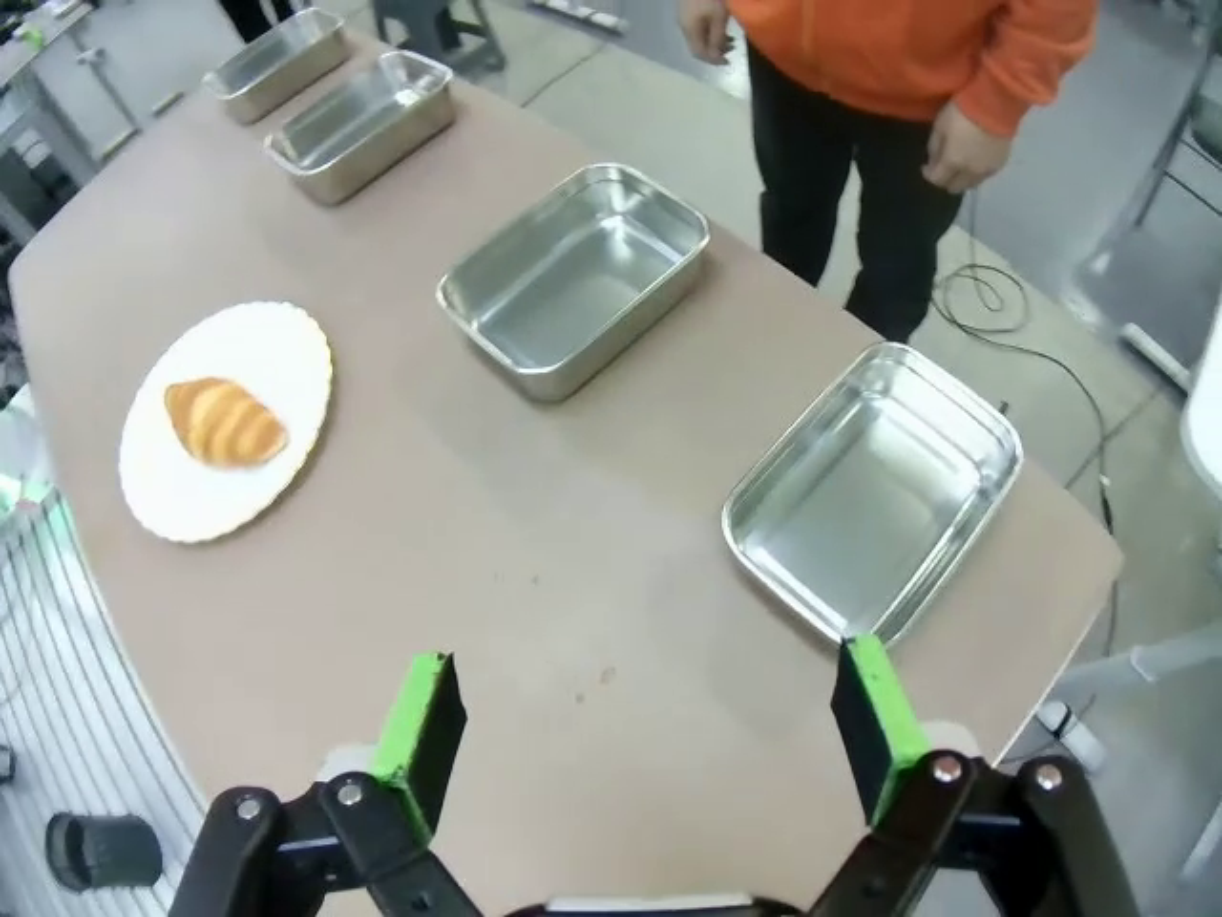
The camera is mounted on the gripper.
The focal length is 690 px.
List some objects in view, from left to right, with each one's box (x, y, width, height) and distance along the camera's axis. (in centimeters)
- black cup: [46, 812, 116, 80], 41.7 cm
- white plate: [118, 302, 214, 241], 53.2 cm
- croissant: [164, 378, 122, 90], 46.6 cm
- rectangular metal tray: [202, 8, 147, 116], 75.4 cm
- rectangular metal tray: [265, 52, 189, 152], 65.1 cm
- rectangular metal tray: [437, 164, 273, 237], 52.7 cm
- rectangular metal tray: [722, 344, 301, 298], 43.6 cm

